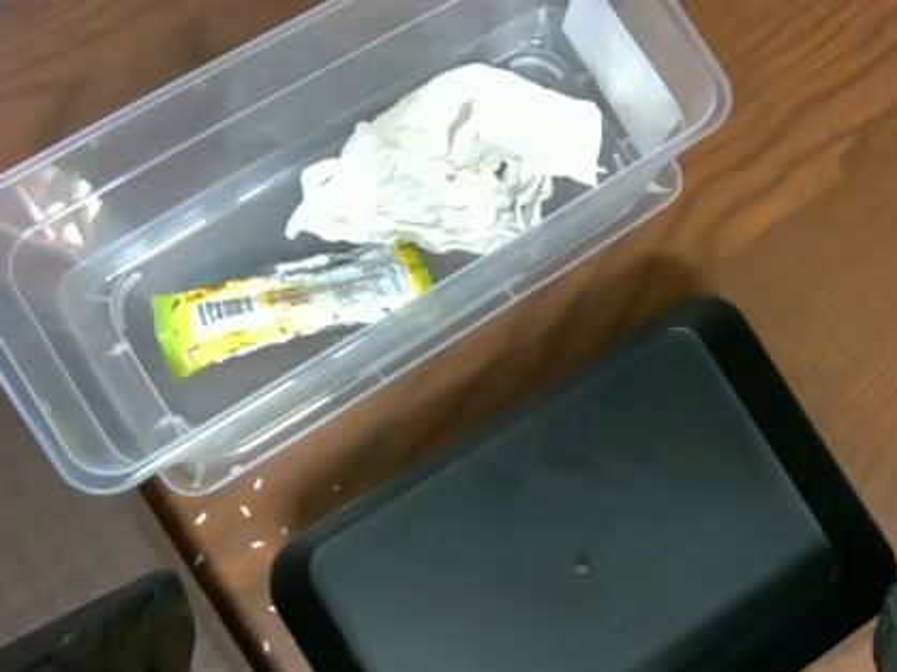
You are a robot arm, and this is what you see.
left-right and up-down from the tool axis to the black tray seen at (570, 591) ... Right 2.3 cm, down 18.4 cm
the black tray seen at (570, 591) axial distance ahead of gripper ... 21.9 cm
